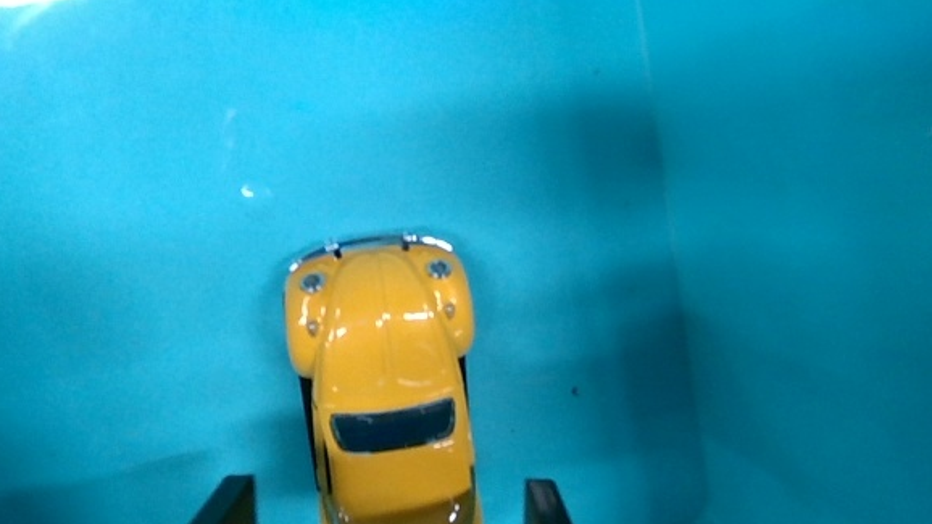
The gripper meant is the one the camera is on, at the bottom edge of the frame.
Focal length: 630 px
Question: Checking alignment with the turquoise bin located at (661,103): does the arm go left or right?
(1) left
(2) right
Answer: 2

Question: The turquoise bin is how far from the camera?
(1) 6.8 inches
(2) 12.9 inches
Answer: 1

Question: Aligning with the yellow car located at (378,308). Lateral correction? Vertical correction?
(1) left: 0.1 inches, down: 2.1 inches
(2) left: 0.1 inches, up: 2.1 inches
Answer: 2

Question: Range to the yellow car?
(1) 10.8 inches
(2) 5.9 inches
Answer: 2

